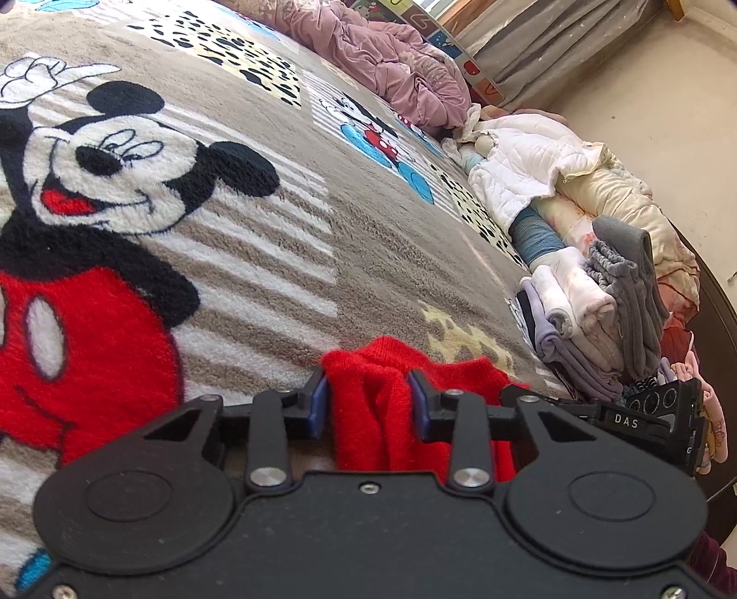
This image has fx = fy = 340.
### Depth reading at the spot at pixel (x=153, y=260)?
Approx. 12.3 cm.

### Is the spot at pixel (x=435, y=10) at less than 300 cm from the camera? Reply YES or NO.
YES.

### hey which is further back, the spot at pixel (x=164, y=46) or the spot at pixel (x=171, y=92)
The spot at pixel (x=164, y=46).

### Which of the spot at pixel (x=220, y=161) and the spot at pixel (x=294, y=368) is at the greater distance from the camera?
The spot at pixel (x=220, y=161).

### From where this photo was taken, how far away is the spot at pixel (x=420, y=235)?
Approx. 36.5 cm.

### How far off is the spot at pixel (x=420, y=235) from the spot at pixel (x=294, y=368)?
Approx. 25.7 cm.

